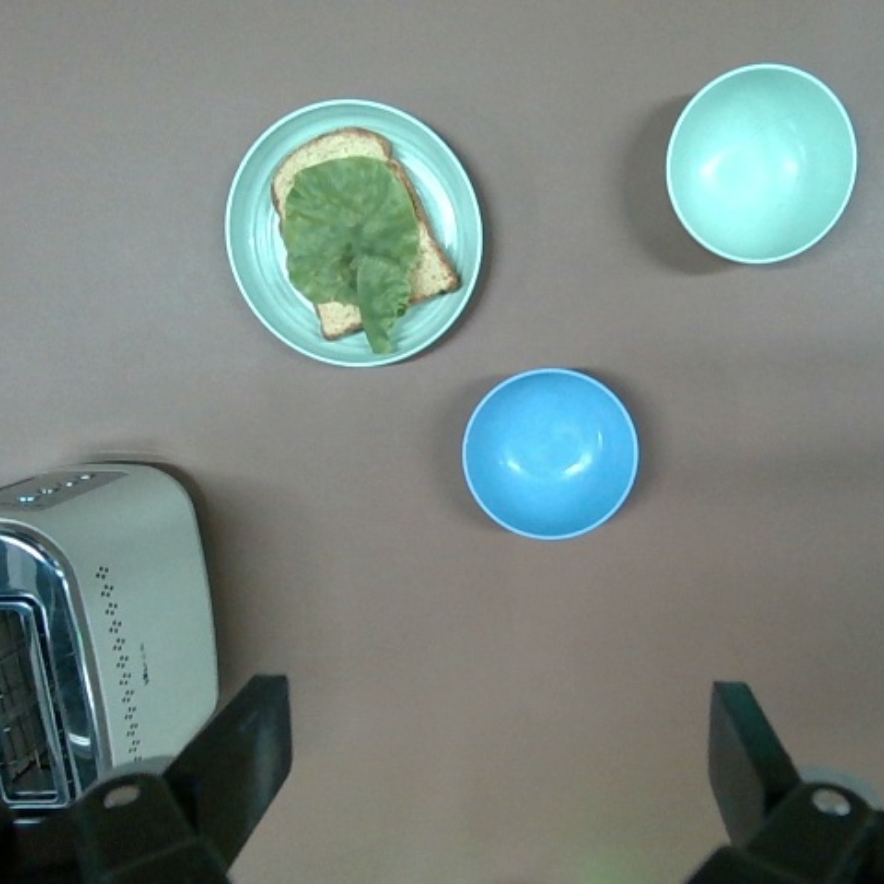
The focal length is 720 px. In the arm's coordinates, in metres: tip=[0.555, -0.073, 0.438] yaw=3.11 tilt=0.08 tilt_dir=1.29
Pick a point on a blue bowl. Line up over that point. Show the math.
Blue bowl: pixel (551, 442)
Spot straight below the gripper: (545, 435)
Gap right in the image ≈ 0.004 m
Gap up in the image ≈ -0.006 m
Image right, in the arm's axes = (cos(yaw), sin(yaw)) = (cos(3.11), sin(3.11)) = (-1.000, 0.032)
Image up, in the arm's axes = (-sin(yaw), cos(yaw)) = (-0.032, -1.000)
Move = gap right × image right + gap up × image up = 0.004 × (-1.000, 0.032) + (-0.006) × (-0.032, -1.000) = (-0.004, 0.006) m
Target = tip + move = (0.555, -0.073) + (-0.004, 0.006) = (0.551, -0.067) m
Distance to move = √((-0.004)² + 0.006²) = 0.007 m
Already lined up (within 0.02 m)? 0.007 < 0.02, so yes
